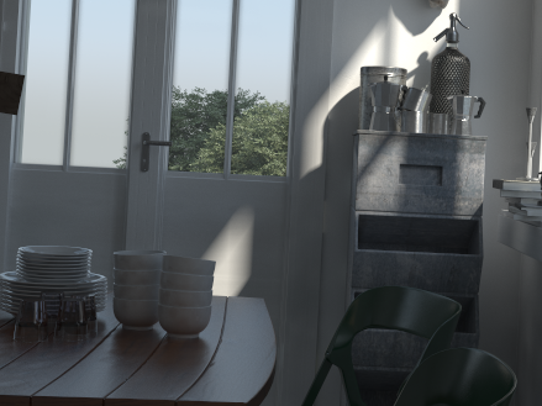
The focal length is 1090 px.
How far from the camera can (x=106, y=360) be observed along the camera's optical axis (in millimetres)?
2579

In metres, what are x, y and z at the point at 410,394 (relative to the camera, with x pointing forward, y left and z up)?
(2.62, -0.33, -0.45)

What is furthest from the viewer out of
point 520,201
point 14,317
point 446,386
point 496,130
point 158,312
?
point 496,130

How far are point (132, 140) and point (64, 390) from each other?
2.77 metres

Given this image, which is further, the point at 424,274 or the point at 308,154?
the point at 308,154

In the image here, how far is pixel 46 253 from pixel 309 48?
214 centimetres

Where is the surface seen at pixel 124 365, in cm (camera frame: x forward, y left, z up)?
(252, 33, -36)

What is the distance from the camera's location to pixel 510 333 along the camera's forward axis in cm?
490

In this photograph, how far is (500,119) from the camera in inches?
191

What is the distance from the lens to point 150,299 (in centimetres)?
299

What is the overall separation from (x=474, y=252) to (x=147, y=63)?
5.54 feet

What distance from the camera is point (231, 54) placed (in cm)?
495

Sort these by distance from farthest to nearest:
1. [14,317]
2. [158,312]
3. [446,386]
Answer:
[14,317] > [158,312] > [446,386]

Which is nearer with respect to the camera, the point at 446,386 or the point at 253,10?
the point at 446,386

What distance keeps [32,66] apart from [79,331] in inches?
835

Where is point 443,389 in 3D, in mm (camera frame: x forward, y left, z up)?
(2586, -407, -438)

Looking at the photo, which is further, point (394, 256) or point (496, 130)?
point (496, 130)

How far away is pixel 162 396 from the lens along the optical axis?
7.20 ft

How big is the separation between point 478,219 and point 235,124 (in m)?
1.29

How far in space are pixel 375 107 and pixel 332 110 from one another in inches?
15.4

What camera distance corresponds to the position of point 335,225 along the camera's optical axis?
4913 millimetres

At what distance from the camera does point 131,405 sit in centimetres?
216

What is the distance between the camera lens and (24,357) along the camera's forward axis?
2.58 m
